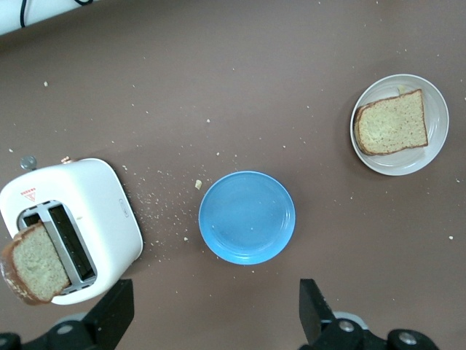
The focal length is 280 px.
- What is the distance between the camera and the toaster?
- 436 mm
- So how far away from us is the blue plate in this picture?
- 592 mm
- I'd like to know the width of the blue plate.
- 197 mm
